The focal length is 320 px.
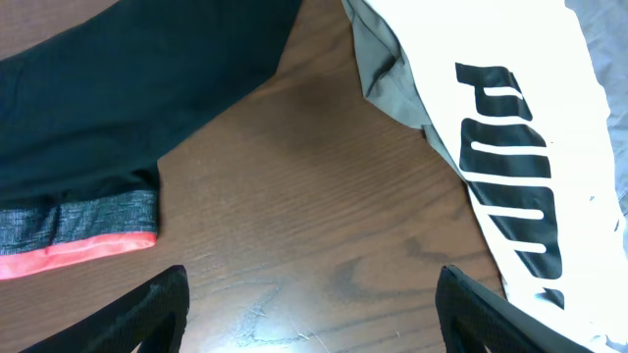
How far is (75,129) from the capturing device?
0.305 meters

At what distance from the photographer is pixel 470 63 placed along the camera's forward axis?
0.302 meters

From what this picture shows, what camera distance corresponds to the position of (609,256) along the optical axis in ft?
0.903

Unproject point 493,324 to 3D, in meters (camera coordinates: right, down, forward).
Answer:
(0.038, 0.031, 0.066)

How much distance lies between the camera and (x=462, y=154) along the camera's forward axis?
0.285 meters

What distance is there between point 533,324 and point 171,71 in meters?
0.343

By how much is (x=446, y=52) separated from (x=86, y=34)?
357 millimetres

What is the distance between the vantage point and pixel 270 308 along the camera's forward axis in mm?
286

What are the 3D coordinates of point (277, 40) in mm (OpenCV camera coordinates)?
(-35, -139, 328)

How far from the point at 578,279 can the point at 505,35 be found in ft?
0.760

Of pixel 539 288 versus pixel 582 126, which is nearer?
pixel 539 288

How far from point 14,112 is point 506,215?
469mm

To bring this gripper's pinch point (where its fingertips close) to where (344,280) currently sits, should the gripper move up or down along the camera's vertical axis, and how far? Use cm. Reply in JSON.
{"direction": "down", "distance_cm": 6.3}

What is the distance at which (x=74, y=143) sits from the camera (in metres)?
0.302

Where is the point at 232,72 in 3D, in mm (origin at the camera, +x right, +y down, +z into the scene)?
(-80, -104, 321)

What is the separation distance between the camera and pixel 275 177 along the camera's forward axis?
305 mm

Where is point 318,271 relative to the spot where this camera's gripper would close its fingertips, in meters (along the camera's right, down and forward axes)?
(0.007, 0.054, 0.198)

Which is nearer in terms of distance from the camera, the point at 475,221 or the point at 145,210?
the point at 145,210

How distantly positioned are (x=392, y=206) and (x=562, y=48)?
23.2cm

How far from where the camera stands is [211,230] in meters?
0.295

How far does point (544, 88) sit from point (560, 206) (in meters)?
0.114

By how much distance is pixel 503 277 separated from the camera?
0.944ft

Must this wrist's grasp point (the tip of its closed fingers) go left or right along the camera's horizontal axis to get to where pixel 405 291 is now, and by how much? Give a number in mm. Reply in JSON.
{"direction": "right", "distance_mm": 88}

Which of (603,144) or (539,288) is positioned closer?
(539,288)

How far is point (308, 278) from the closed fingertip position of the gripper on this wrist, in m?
0.206
